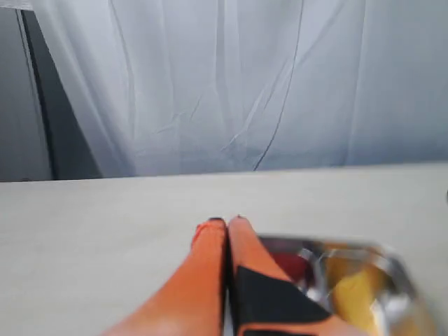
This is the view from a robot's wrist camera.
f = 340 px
How much more forward travel do the fingers need to be level with the blurred box seen at (382, 250)? (in m) Use a full sentence.
Answer:
The fingertips would draw even with the blurred box seen at (382, 250) after a forward move of 0.236 meters.
distance left right from fingers to the blurred box seen at (382, 250)? (in m) Use a full sentence.
Answer:
Taken left-right from the claw, the blurred box seen at (382, 250) is located 0.182 meters to the right.
